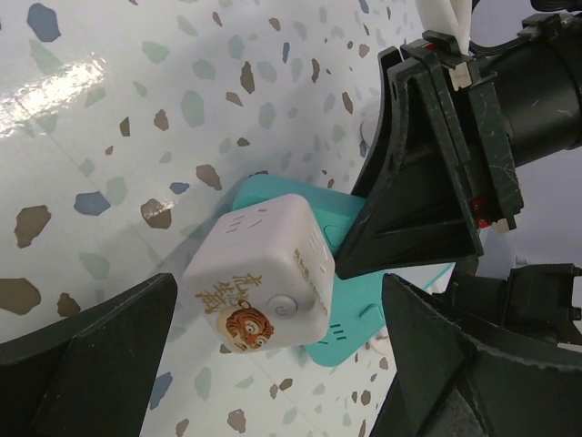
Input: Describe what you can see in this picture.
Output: Black gripper fingers reach in over a white surface speckled with brown, green and blue-grey terrazzo-style chips. Near the middle is a white cube-like object with rounded edges and an orange tiger face on it, next to a flat teal and white piece. More black mechanical parts fill the right side.
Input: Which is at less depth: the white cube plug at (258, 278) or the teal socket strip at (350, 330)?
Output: the white cube plug
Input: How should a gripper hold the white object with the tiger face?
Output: Gently, by two opposite sides.
